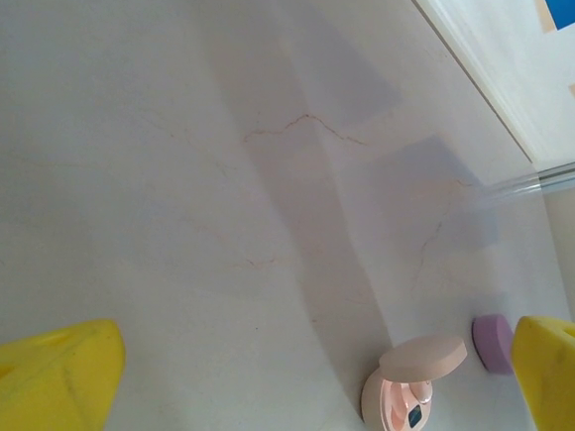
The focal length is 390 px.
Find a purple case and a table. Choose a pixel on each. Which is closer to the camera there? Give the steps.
Purple case: pixel (492, 342), depth ≈ 34.3 cm
Table: pixel (190, 154), depth ≈ 18.1 cm
Depths: 18.1 < 34.3
Answer: table
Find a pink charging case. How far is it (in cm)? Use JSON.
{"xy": [413, 391], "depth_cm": 22.9}
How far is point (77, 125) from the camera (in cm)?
14.6
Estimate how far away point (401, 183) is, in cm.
33.4
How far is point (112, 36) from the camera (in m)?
0.167
